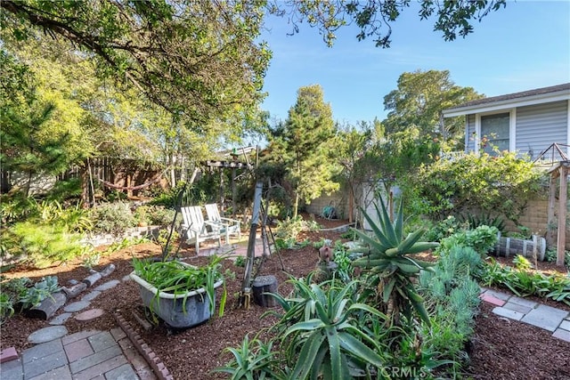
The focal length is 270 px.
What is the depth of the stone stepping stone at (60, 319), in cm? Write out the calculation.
Endpoints: (51, 325), (70, 312)
True size ≈ 23.2 cm
Apparent size = √((70 − 51)² + (325 − 312)²) = 23 px
Distance from the camera = focal length × true size / apparent size = 270 × 23.2 / 23 = 272.3 cm
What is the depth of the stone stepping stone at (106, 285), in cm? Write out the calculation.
Endpoints: (94, 290), (119, 280)
True size ≈ 35.2 cm
Apparent size = √((119 − 94)² + (290 − 280)²) = 27 px
Distance from the camera = focal length × true size / apparent size = 270 × 35.2 / 27 = 352.0 cm
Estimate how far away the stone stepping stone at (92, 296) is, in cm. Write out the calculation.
Endpoints: (81, 300), (98, 291)
True size ≈ 23.3 cm
Apparent size = √((98 − 81)² + (300 − 291)²) = 19 px
Distance from the camera = focal length × true size / apparent size = 270 × 23.3 / 19 = 331.1 cm
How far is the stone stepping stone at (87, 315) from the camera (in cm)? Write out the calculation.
Endpoints: (75, 319), (103, 310)
True size ≈ 30.2 cm
Apparent size = √((103 − 75)² + (319 − 310)²) = 29 px
Distance from the camera = focal length × true size / apparent size = 270 × 30.2 / 29 = 281.2 cm
